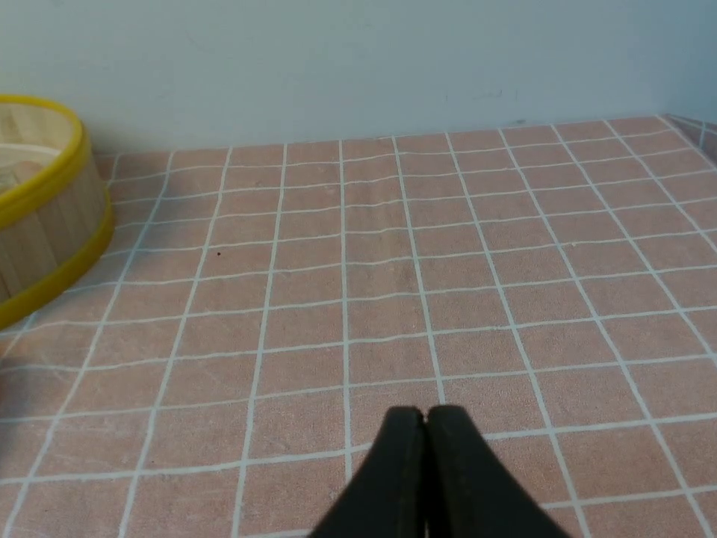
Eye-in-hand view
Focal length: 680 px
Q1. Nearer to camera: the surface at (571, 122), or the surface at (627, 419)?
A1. The surface at (627, 419), it seems.

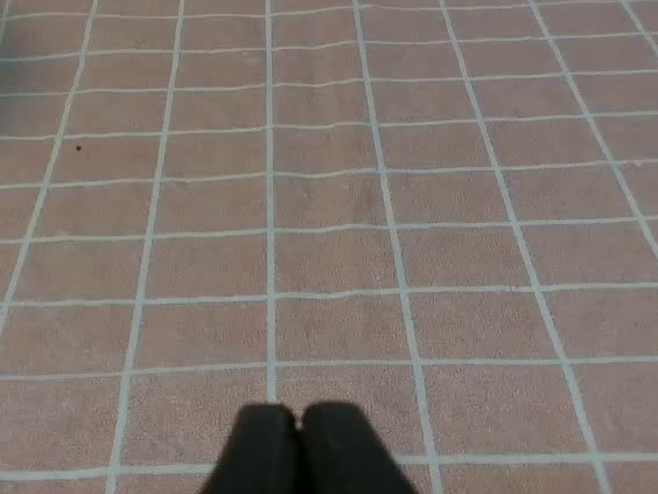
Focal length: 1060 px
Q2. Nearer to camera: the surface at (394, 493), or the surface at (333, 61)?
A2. The surface at (394, 493), it seems.

